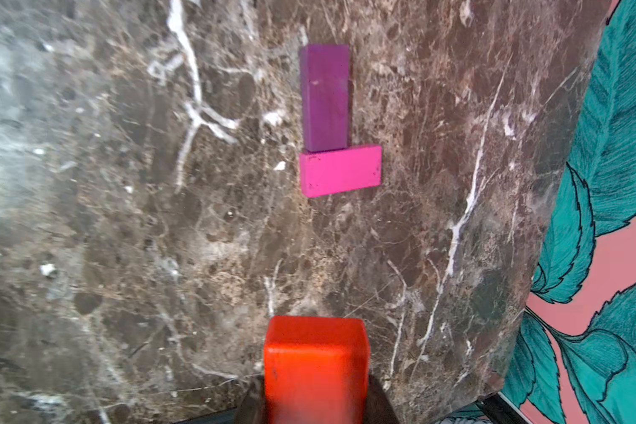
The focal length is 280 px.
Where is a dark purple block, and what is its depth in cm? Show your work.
Location: (324, 59)
Endpoints: (302, 98), (348, 96)
Size in pixels = sqrt((348 - 302)^2 + (98 - 96)^2) = 46 px
Real size ≈ 3.1 cm
Distance = focal length * real size / size in pixels = 280 * 3.1 / 46 = 18.9 cm
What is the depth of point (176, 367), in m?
0.230
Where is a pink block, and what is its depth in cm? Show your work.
Location: (343, 170)
Endpoints: (339, 150), (344, 191)
Size in pixels = sqrt((344 - 339)^2 + (191 - 150)^2) = 41 px
Real size ≈ 2.9 cm
Distance = focal length * real size / size in pixels = 280 * 2.9 / 41 = 19.8 cm
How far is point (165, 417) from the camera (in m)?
0.242
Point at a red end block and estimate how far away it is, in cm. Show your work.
Location: (315, 351)
Endpoints: (265, 394), (366, 394)
Size in pixels = 366 - 265 = 101 px
Real size ≈ 2.9 cm
Distance = focal length * real size / size in pixels = 280 * 2.9 / 101 = 8.0 cm
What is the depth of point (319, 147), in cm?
19.5
